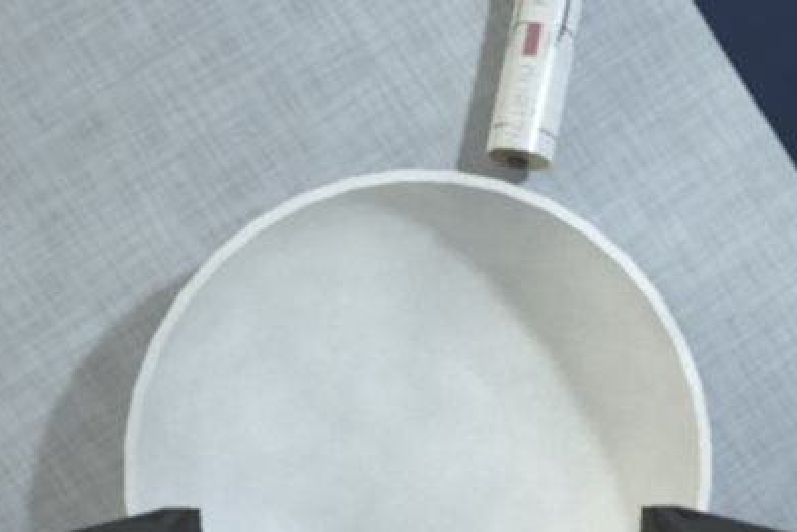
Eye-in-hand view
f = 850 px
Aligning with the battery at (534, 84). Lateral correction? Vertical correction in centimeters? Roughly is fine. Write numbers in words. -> Four centimetres right and seven centimetres up.
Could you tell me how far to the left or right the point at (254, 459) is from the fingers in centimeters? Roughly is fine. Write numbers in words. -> Five centimetres left.
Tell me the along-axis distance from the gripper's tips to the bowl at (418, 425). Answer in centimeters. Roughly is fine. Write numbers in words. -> Fourteen centimetres.
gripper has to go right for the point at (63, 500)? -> Nope.
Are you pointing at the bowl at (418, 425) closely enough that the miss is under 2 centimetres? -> Nope.
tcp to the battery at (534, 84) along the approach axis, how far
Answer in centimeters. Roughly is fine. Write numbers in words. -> Sixteen centimetres.
